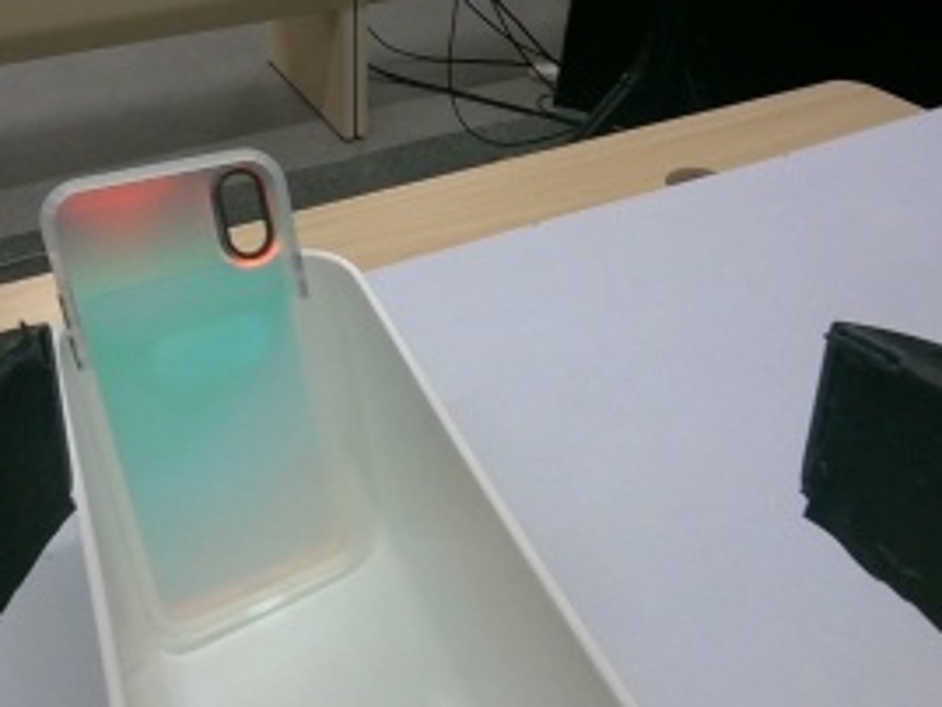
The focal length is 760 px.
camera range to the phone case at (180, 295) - 24.0 centimetres.
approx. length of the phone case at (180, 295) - 15.5 centimetres.
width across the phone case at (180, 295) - 7.0 centimetres.
